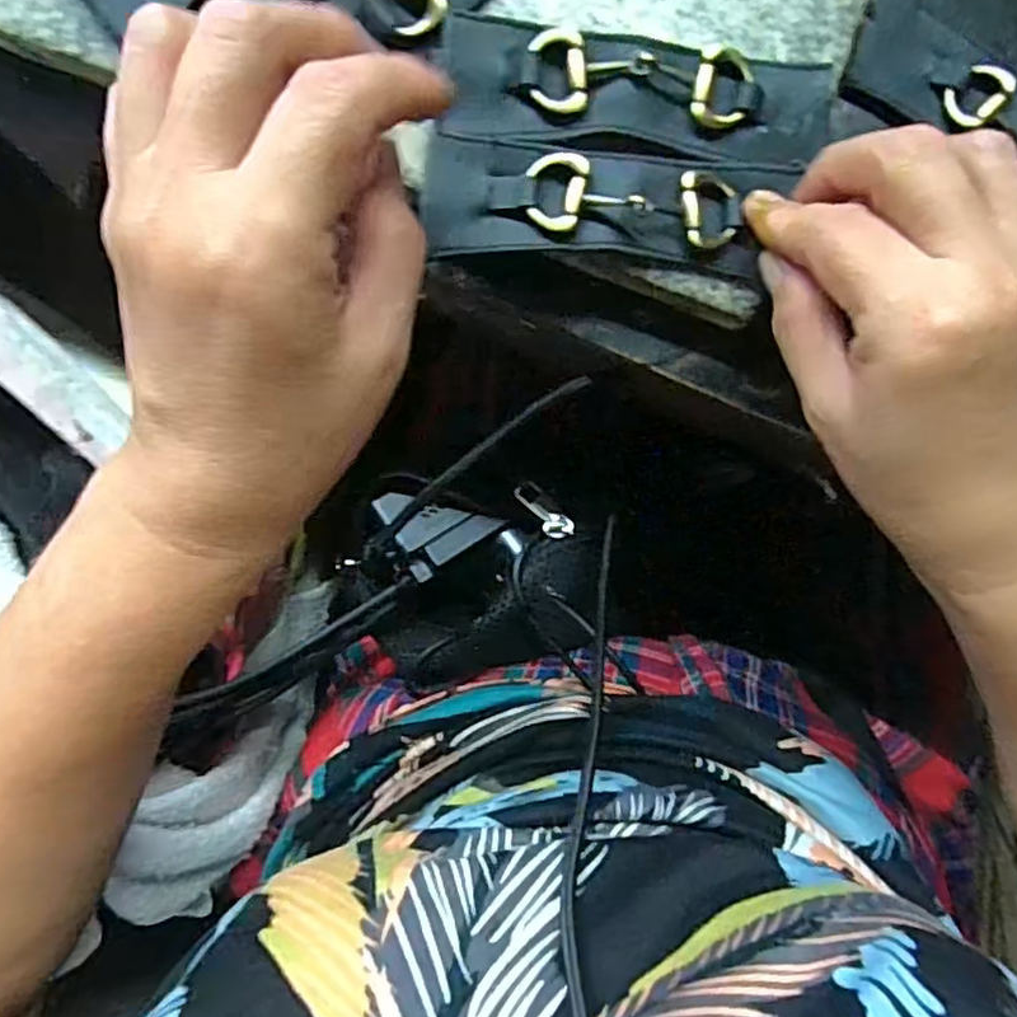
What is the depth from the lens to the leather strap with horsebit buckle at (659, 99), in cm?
24.2
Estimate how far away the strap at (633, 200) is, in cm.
24.4
